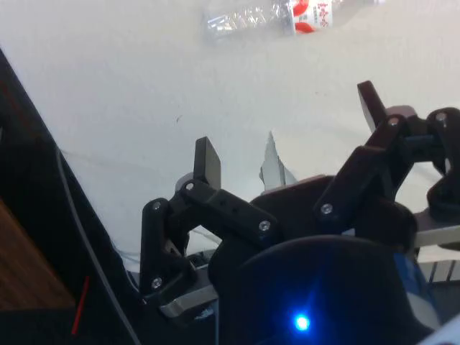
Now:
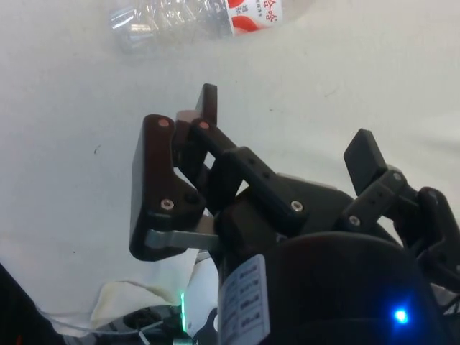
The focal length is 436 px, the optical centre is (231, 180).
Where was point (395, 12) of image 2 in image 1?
[420, 22]
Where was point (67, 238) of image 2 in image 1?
[147, 188]
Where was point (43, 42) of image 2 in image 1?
[154, 34]
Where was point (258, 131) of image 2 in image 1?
[306, 109]
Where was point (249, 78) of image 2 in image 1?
[302, 68]
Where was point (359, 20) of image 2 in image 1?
[392, 27]
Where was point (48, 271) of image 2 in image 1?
[129, 214]
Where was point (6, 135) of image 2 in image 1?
[116, 103]
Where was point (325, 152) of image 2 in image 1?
[359, 130]
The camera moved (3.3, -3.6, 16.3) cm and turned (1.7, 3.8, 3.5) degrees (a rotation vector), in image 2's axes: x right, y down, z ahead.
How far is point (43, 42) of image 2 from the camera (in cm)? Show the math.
Same point in image 1: (154, 34)
Lens distortion: small
Corrected for the turn = (154, 34) rotated by (-1.7, -3.8, -3.5) degrees = (116, 52)
Parallax in x = 116 - 43 = 73 px
Pixels from centre = 116 - 231 = -115 px
Depth = (focal length · move right - pixels from centre · move ahead) / parallax = (436 · 3.3 - (-115) · 16.3) / 73 = (1438.8 - (-1874.5)) / 73 = 3313.3 / 73 = 45.4 cm
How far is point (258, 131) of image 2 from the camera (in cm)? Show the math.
Same point in image 1: (306, 109)
Lens distortion: small
Corrected for the turn = (306, 109) rotated by (-1.7, -3.8, -3.5) degrees = (272, 119)
Parallax in x = 272 - 258 = 14 px
Pixels from centre = 272 - 231 = 41 px
Depth = (focal length · move right - pixels from centre · move ahead) / parallax = (436 · 3.3 - 41 · 16.3) / 14 = (1438.8 - 668.3) / 14 = 770.5 / 14 = 55.0 cm
